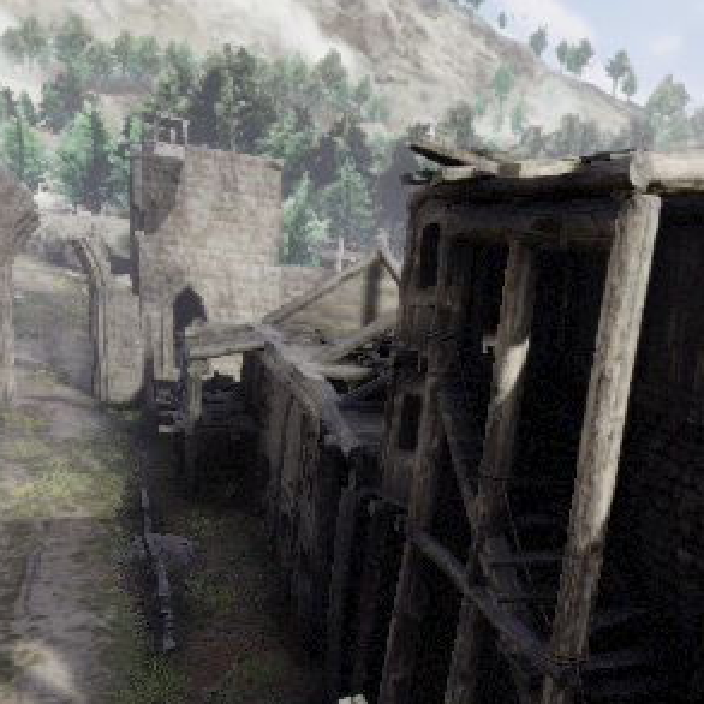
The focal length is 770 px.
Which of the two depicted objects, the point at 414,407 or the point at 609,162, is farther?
the point at 414,407

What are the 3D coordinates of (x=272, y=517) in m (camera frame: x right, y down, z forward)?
(-2.20, 4.84, 22.20)

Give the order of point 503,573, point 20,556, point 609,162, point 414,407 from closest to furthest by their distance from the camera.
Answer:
point 609,162
point 503,573
point 414,407
point 20,556

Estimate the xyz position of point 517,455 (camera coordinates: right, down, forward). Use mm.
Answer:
(2529, 1579, 11361)

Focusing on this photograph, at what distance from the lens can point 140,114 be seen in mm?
85134

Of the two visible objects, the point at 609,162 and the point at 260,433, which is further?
the point at 260,433

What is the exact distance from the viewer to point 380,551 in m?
14.9

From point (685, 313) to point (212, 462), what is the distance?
23017 mm

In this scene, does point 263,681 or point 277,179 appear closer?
point 263,681

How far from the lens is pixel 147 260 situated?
36464 millimetres

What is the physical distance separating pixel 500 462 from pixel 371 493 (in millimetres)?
5051

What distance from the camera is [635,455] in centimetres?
1058

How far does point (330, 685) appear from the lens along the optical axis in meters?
15.3

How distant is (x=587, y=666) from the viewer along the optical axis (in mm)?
8816

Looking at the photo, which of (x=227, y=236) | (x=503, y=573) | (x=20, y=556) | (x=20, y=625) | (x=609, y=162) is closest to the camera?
(x=609, y=162)

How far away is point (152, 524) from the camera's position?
2437 cm

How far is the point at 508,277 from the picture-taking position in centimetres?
1013

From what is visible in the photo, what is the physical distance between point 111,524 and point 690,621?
19.0 metres

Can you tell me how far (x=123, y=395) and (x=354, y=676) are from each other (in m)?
24.1

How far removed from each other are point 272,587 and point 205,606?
2145 millimetres

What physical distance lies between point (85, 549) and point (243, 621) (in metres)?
5.62

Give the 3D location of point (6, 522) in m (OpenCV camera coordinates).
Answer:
(-9.83, 5.13, 23.57)

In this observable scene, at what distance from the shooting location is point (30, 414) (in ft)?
106
